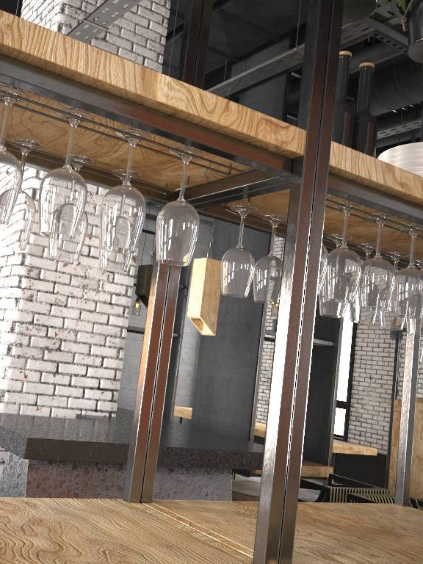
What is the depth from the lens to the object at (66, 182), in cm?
137.4
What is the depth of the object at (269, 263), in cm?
202.6
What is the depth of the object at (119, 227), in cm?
176.4
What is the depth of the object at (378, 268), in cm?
184.5
